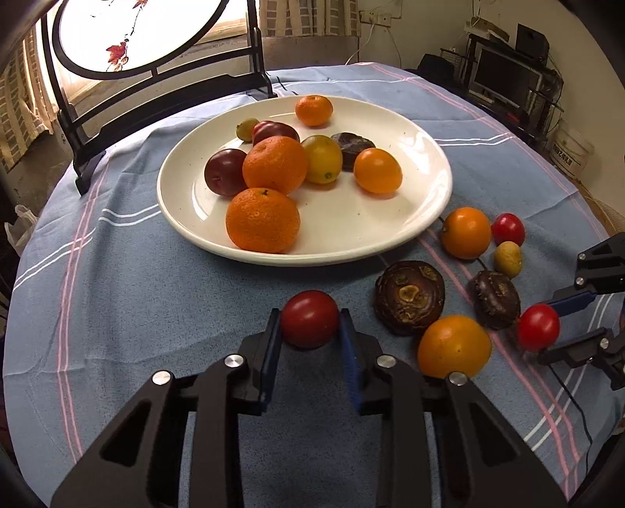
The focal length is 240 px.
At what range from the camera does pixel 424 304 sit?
0.112m

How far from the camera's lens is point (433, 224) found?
0.568 feet

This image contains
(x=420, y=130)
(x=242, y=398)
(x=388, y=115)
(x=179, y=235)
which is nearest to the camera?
(x=242, y=398)

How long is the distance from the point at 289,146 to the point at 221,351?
0.133 m

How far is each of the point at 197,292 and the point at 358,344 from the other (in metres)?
0.104

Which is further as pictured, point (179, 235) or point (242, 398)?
point (179, 235)

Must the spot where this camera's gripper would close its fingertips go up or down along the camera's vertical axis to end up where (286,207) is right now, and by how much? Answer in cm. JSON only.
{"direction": "up", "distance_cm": 6.3}

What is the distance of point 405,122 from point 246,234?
21.4 cm

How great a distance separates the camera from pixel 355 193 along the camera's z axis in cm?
18.3

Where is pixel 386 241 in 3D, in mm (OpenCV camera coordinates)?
(40, -8, 119)

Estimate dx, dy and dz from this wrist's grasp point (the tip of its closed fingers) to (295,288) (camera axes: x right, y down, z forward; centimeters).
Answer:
(-0.8, -1.6, 1.2)

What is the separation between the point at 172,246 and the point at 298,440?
15.6 cm

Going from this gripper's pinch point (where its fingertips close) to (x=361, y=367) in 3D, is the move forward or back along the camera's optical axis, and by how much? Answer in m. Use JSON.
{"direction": "back", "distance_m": 0.054}

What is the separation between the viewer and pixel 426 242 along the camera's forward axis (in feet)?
0.535

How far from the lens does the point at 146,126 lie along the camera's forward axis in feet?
0.931

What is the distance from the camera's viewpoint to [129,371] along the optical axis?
10.5 centimetres

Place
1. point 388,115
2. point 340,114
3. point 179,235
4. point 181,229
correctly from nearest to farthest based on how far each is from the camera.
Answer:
point 181,229
point 179,235
point 388,115
point 340,114

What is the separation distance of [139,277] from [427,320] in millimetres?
192

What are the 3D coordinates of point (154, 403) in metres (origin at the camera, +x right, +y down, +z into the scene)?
(-0.047, 0.045, 0.051)

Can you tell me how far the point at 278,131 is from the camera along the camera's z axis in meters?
0.181

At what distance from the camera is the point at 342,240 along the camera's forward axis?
15.5cm

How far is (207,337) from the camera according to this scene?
12.2 cm

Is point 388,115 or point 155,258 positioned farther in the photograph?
point 388,115

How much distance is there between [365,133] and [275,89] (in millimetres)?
274

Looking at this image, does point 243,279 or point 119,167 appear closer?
point 243,279

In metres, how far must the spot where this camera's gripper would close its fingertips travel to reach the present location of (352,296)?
0.030

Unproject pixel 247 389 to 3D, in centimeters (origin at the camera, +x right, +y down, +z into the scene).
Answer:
(-2.0, 4.4, 6.9)
